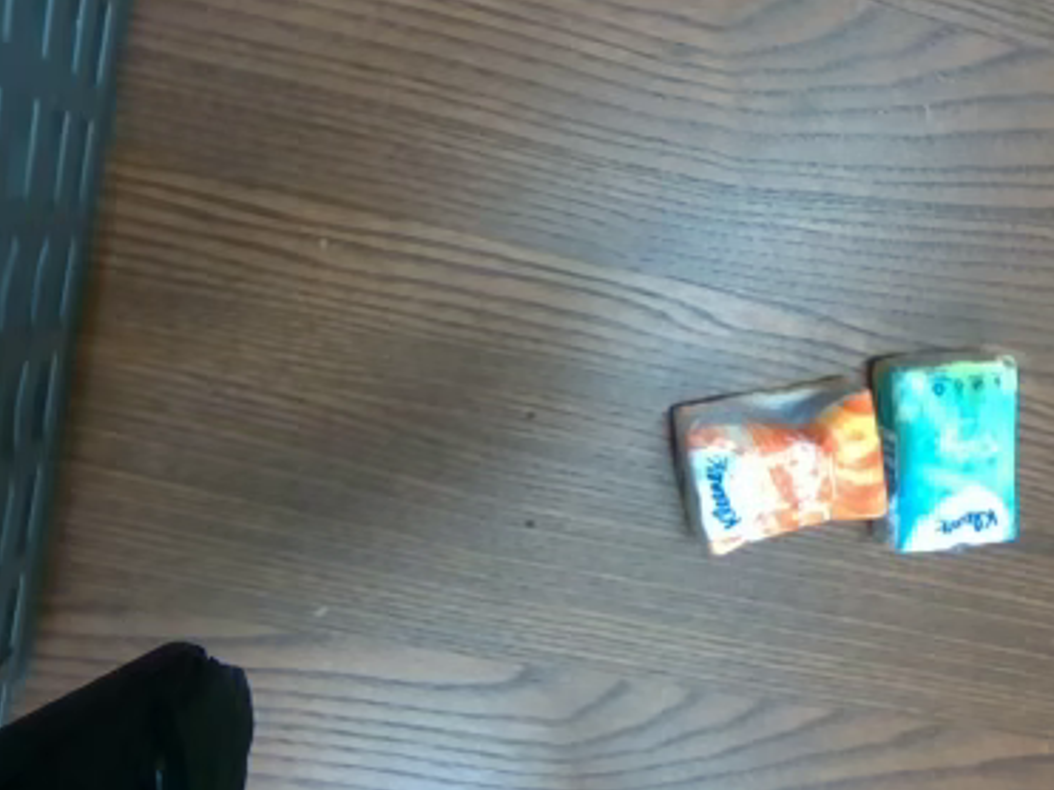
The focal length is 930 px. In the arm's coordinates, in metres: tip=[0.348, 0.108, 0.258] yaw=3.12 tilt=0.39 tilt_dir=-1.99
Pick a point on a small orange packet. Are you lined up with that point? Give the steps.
Small orange packet: pixel (779, 447)
Going straight down, the gripper lands at: (556, 393)
Error right in the image ≈ 0.081 m
Error up in the image ≈ -0.017 m
Image right, in the arm's axes = (cos(yaw), sin(yaw)) = (cos(3.12), sin(3.12)) = (-1.000, 0.022)
Image up, in the arm's axes = (-sin(yaw), cos(yaw)) = (-0.022, -1.000)
Move = error right × image right + error up × image up = 0.081 × (-1.000, 0.022) + (-0.017) × (-0.022, -1.000) = (-0.081, 0.019) m
Goal = tip + move = (0.348, 0.108) + (-0.081, 0.019) = (0.267, 0.127) m
Length of the move = √((-0.081)² + 0.019²) = 0.083 m
Lined up (within 0.02 m)? 0.083 ≥ 0.02, so no
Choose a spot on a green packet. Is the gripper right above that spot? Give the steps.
Green packet: pixel (941, 387)
Going straight down, the gripper lands at: (556, 393)
Error right in the image ≈ 0.144 m
Error up in the image ≈ 0.004 m
Image right, in the arm's axes = (cos(yaw), sin(yaw)) = (cos(3.12), sin(3.12)) = (-1.000, 0.022)
Image up, in the arm's axes = (-sin(yaw), cos(yaw)) = (-0.022, -1.000)
Move = error right × image right + error up × image up = 0.144 × (-1.000, 0.022) + 0.004 × (-0.022, -1.000) = (-0.144, -0.001) m
Goal = tip + move = (0.348, 0.108) + (-0.144, -0.001) = (0.204, 0.107) m
Length of the move = √((-0.144)² + (-0.001)²) = 0.144 m
Lined up (within 0.02 m)? 0.144 ≥ 0.02, so no
